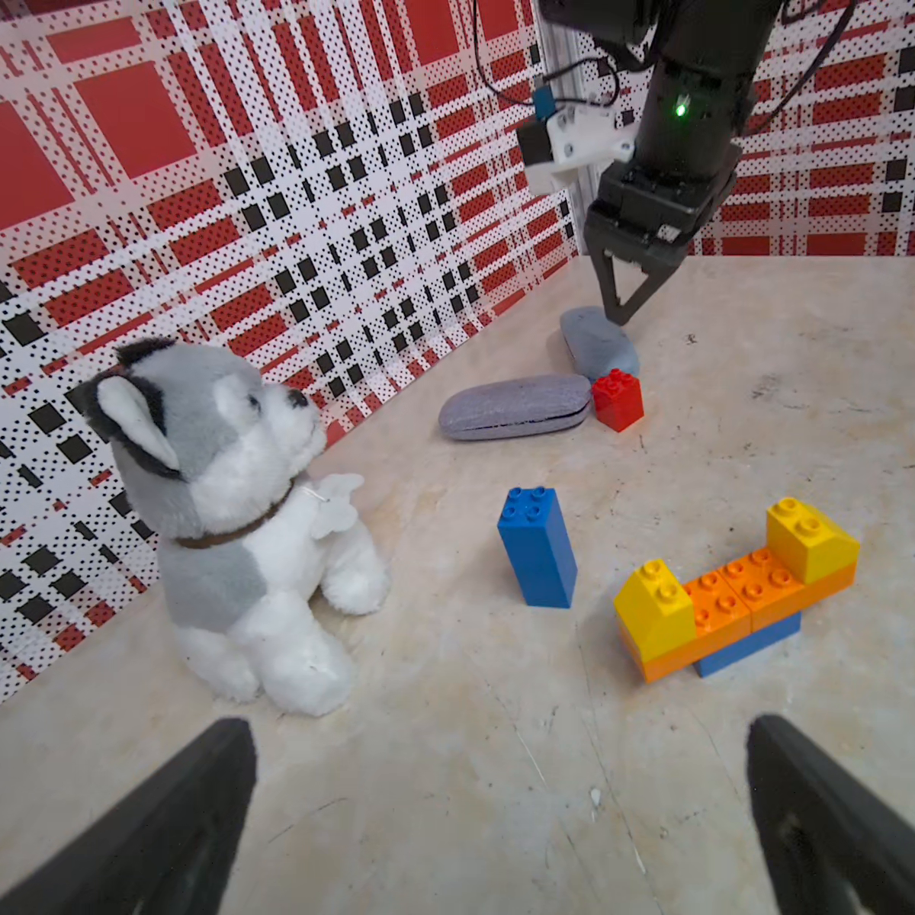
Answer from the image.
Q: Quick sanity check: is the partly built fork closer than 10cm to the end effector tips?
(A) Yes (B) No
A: (B) No
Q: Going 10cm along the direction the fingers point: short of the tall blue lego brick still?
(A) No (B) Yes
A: (B) Yes
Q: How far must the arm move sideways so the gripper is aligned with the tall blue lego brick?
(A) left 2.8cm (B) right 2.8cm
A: (B) right 2.8cm
